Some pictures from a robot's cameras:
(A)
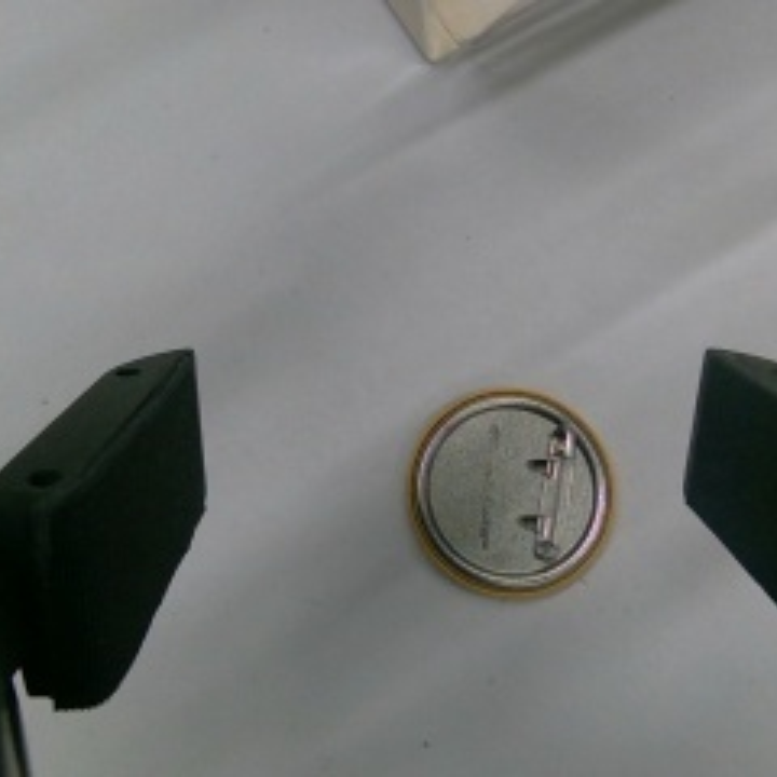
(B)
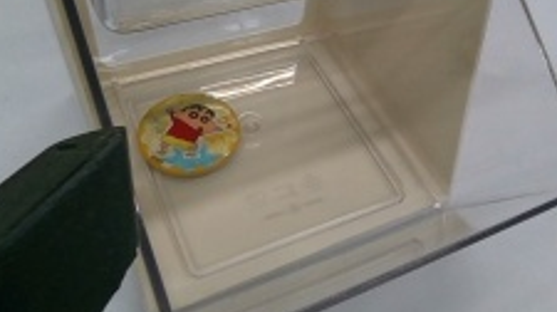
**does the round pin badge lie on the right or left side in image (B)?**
left

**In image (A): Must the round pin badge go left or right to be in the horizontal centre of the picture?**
left

